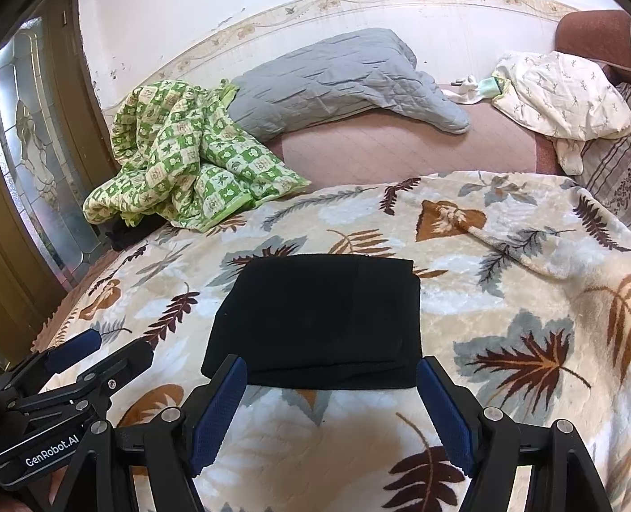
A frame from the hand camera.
Range to pixel (333, 211), in cm? Format: JSON
Answer:
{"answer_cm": 50.2}
Give me the direct distance from pixel (404, 498) to pixel (295, 226). I need it in cm. Format: JSON
Answer:
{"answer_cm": 44.1}
What distance separates pixel (429, 370) from the camera, in cm? Format: JSON
Answer:
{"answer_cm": 9.5}
Give the depth of pixel (290, 415) relative to the camera. I need it in cm. Format: JSON
Answer:
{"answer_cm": 21.0}
what is distance of pixel (295, 226) to the camera
I need it in cm. Format: JSON
Answer:
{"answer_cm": 49.7}
